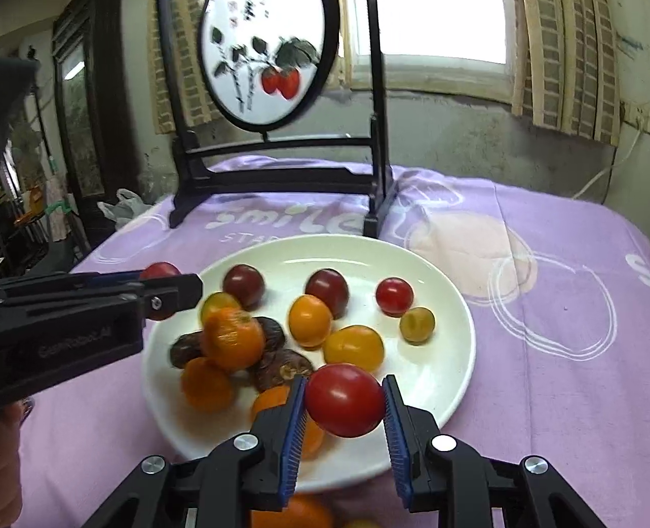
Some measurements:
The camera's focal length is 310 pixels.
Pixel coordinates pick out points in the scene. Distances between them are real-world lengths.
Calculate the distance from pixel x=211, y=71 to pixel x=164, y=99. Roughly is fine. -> 66 centimetres
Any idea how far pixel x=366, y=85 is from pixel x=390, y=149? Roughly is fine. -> 23 centimetres
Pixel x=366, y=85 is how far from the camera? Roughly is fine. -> 88 centimetres
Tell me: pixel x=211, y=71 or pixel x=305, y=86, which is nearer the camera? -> pixel x=305, y=86
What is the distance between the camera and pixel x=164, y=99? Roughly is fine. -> 90 centimetres
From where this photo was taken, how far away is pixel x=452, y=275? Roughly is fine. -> 29 centimetres
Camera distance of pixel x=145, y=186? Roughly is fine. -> 138 centimetres
